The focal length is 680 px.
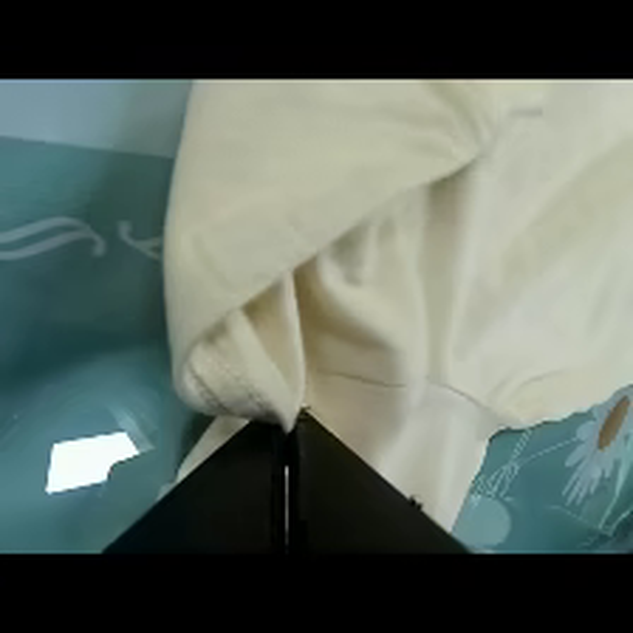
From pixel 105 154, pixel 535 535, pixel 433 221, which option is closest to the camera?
pixel 105 154

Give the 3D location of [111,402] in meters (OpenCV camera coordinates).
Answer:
(-0.044, 0.018, 0.164)

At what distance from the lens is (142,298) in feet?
0.521

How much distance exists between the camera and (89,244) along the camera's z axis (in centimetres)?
14.5

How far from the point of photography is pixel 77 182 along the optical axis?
0.139 meters

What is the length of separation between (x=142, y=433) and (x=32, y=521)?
3.3cm

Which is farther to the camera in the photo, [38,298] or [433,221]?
[433,221]

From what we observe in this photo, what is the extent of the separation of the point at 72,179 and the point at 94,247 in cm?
1.6

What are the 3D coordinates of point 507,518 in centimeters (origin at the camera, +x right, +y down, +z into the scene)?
(11.7, 10.6, 37.5)

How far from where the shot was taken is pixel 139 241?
0.153 m

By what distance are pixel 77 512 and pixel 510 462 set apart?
0.246 meters

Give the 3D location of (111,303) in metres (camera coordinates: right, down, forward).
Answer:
(-0.042, -0.005, 0.154)

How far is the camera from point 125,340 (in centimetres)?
16.0

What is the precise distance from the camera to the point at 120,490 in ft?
0.574

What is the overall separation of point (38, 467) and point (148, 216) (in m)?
0.064

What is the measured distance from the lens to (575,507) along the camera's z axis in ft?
1.484

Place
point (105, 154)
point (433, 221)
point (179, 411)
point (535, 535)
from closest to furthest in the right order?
point (105, 154)
point (179, 411)
point (433, 221)
point (535, 535)

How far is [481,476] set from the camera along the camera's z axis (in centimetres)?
33.2

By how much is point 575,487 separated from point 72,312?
0.385 m

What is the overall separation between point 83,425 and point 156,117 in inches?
2.88

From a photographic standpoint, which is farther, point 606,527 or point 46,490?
point 606,527

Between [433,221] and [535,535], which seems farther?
[535,535]

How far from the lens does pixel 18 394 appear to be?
148 millimetres
